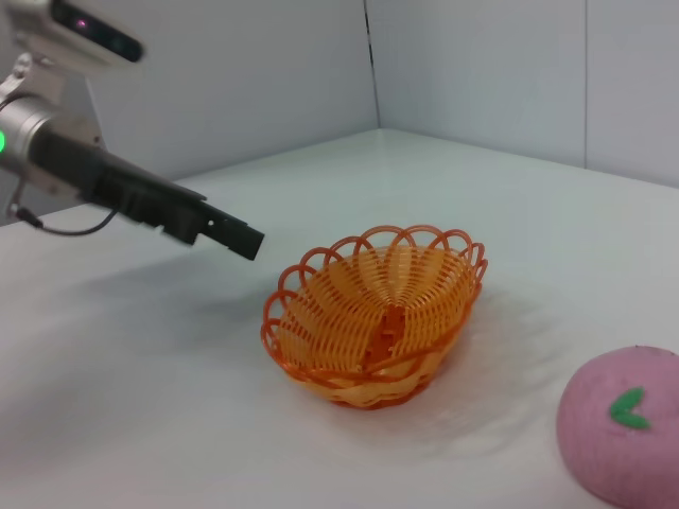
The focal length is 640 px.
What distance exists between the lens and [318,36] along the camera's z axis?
0.969 metres

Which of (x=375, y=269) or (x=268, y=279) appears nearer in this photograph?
(x=375, y=269)

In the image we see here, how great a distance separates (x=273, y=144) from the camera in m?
0.984

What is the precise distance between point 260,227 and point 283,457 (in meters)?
0.374

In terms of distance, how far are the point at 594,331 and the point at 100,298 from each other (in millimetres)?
399

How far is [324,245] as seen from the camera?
1.957ft

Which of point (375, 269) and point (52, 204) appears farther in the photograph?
point (52, 204)

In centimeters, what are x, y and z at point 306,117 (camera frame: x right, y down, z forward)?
(-6.3, -21.5, 99.6)

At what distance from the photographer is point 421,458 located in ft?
1.021

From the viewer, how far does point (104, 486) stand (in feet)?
1.079

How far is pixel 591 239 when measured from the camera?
1.702ft

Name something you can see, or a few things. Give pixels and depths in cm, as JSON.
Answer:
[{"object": "basket", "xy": [377, 317], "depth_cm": 42.2}]

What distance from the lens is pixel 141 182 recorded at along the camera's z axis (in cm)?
41.6

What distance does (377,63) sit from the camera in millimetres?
1012

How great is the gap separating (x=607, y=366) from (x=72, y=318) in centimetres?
42.0

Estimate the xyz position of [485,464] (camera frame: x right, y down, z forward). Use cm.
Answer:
(6.5, 9.8, 30.2)

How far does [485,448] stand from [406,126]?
739 mm

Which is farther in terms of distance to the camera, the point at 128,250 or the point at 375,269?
the point at 128,250
